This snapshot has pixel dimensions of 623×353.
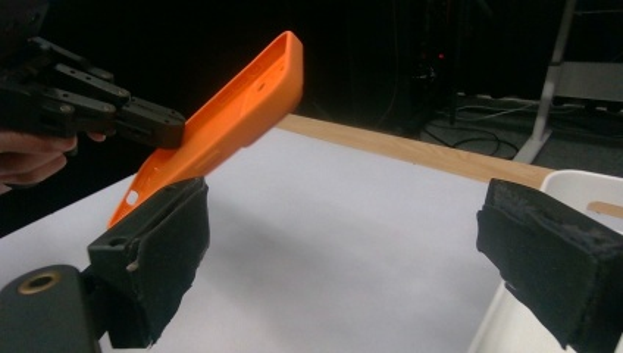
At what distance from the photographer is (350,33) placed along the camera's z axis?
1.44 meters

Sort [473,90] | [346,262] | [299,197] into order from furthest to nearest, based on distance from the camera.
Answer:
[473,90] > [299,197] > [346,262]

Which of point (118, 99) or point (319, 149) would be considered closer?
point (118, 99)

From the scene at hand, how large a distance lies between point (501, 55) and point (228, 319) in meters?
2.11

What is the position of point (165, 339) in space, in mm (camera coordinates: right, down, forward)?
(-128, 144, 281)

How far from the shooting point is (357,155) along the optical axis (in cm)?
49.2

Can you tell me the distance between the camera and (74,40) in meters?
0.91

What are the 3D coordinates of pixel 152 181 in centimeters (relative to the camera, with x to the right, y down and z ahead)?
(-11.0, 0.4, 22.1)

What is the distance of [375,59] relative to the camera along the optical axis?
4.881 feet

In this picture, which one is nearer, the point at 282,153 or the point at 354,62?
the point at 282,153

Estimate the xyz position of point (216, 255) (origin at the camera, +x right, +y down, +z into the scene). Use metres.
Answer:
(-0.105, 0.089, 0.359)

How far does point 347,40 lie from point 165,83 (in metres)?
0.82

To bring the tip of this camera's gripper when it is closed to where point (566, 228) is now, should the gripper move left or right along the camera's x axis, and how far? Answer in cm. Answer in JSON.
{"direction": "right", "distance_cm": 4.5}

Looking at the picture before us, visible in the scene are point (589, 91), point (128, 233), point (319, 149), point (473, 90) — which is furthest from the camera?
point (473, 90)

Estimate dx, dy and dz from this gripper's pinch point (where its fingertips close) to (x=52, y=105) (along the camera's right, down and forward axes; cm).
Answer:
(-16.3, -5.1, 7.6)

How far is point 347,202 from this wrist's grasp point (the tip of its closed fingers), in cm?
29.1

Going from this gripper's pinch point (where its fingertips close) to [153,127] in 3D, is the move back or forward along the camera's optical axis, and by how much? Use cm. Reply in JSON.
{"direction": "forward", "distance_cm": 10.4}

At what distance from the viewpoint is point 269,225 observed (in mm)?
386

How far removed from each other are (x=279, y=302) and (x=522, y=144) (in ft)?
5.52

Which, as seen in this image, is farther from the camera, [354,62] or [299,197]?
[354,62]

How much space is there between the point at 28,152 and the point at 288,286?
227 millimetres

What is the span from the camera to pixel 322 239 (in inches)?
13.94

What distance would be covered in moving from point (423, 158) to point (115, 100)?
0.41 meters

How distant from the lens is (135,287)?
6.2 cm

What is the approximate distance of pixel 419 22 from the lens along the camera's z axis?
175.5 centimetres

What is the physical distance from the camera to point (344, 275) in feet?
1.01
